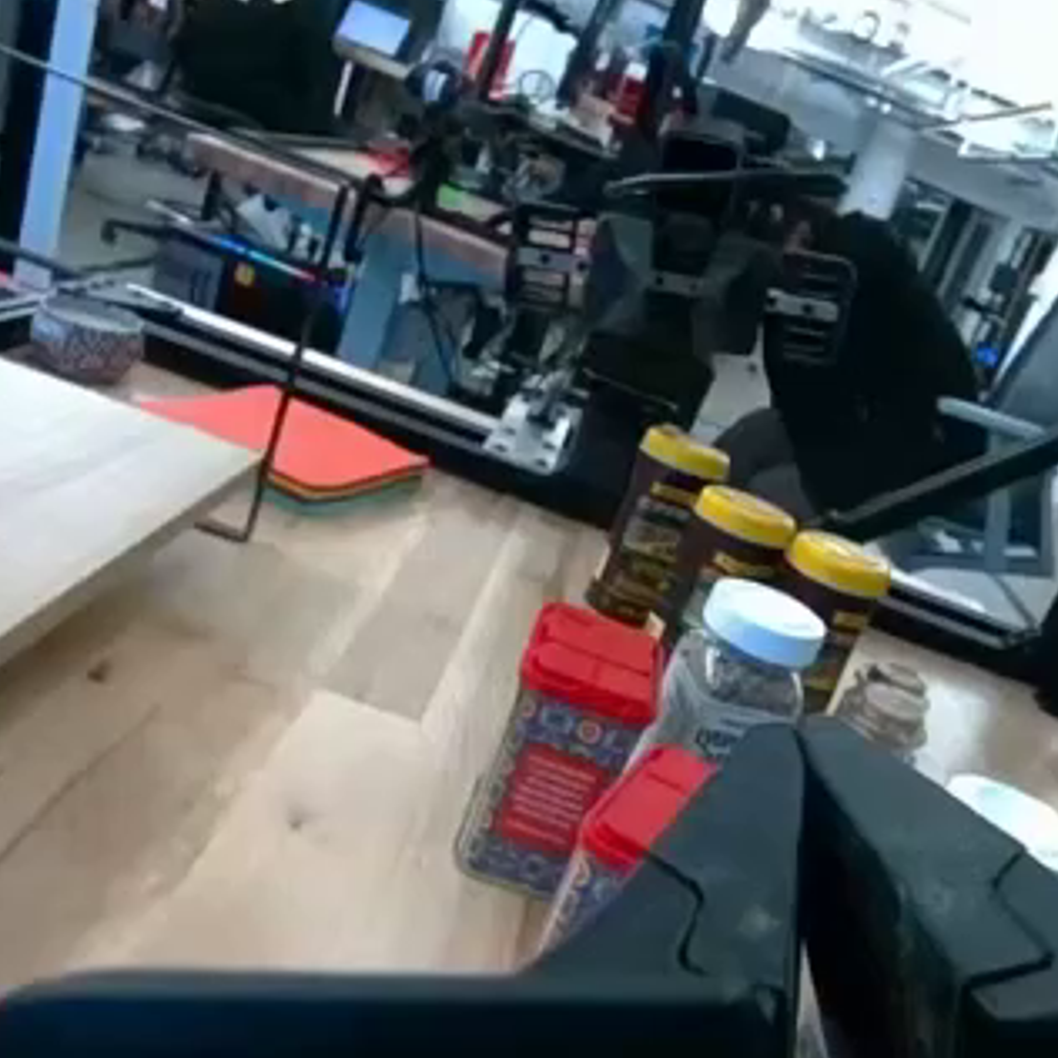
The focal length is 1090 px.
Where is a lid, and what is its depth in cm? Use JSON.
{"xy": [761, 621], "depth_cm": 38.4}
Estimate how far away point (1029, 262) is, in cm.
355.2
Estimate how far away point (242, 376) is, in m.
0.735
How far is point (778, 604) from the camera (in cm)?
40.6
